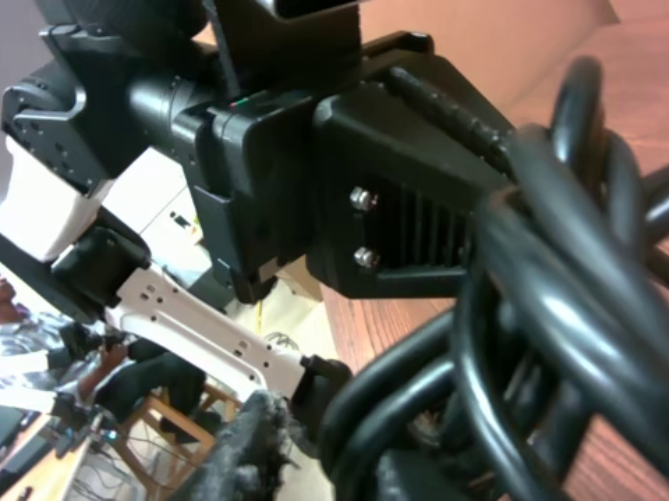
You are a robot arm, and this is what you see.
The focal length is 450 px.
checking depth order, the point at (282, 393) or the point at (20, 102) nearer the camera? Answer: point at (20, 102)
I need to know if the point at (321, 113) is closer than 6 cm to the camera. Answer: No.
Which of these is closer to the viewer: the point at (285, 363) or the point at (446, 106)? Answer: point at (446, 106)
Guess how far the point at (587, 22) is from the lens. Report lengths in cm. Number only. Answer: 93.8
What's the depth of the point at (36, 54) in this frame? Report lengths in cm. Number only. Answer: 342.9
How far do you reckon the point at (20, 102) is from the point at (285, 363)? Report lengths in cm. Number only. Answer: 31.6
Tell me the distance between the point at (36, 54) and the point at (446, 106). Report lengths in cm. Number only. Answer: 430.9
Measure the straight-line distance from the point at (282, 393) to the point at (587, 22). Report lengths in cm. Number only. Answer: 98.1
